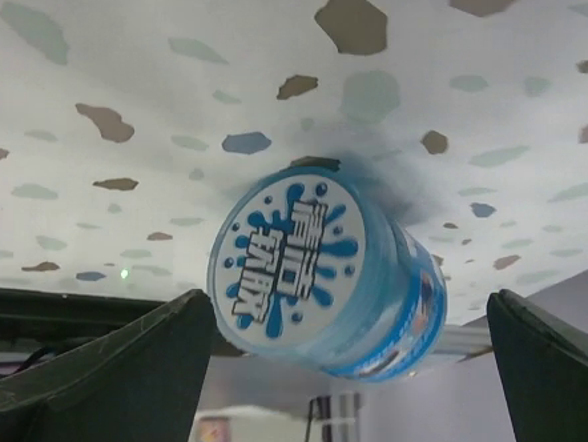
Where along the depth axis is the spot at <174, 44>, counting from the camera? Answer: roughly 13.2 cm
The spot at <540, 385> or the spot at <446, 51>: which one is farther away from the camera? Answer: the spot at <446, 51>
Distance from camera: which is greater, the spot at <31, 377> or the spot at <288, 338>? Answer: the spot at <288, 338>
